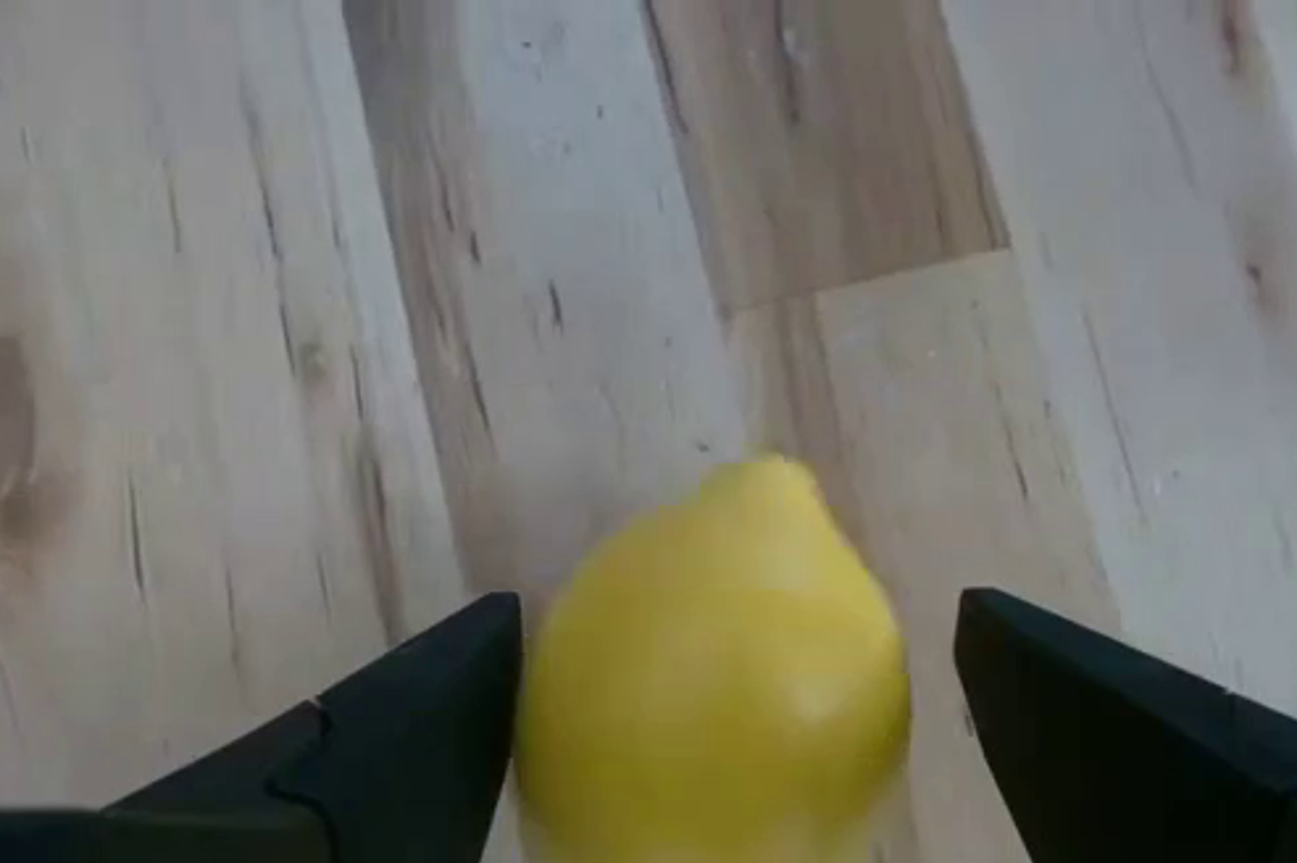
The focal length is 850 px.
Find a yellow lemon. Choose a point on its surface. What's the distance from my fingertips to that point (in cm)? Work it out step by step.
Where the fingertips would meet: pixel (757, 619), depth ≈ 10.9 cm
Yellow lemon: pixel (714, 706), depth ≈ 8.6 cm
Forward = object depth − fingertip depth = 8.6 − 10.9 = -2.3 cm
Right of the fingertips ≈ -0.7 cm
Down from the fingertips ≈ 0.5 cm
Total distance = √(forward² + right² + down²) = √((-2.3)² + (-0.7)² + 0.5²) = 2.5 cm
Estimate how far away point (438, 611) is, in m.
0.121
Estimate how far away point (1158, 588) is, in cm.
11.8
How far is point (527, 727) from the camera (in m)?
0.094
